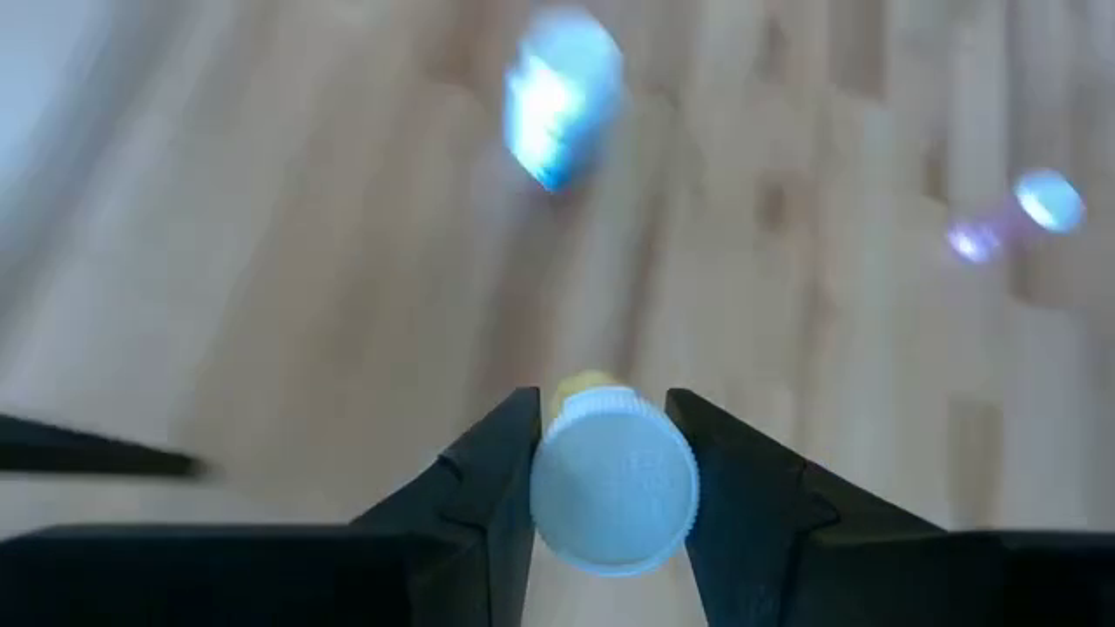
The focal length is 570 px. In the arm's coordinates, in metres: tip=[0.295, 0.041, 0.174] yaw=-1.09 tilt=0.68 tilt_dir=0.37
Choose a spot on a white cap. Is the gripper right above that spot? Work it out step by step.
White cap: pixel (614, 483)
Going straight down, the gripper lands at: (613, 417)
Error right in the picture ≈ -0.005 m
Error up in the picture ≈ -0.013 m
Picture right, in the arm's axes = (cos(yaw), sin(yaw)) = (cos(-1.09), sin(-1.09)) = (0.462, -0.887)
Picture up, in the arm's axes = (-sin(yaw), cos(yaw)) = (0.887, 0.462)
Move = error right · picture right + error up · picture up = -0.005 · (0.462, -0.887) + (-0.013) · (0.887, 0.462) = (-0.014, -0.002) m
Target = tip + move = (0.295, 0.041) + (-0.014, -0.002) = (0.281, 0.039) m
Distance to move = √((-0.014)² + (-0.002)²) = 0.014 m
Lined up (within 0.02 m)? 0.014 < 0.02, so yes
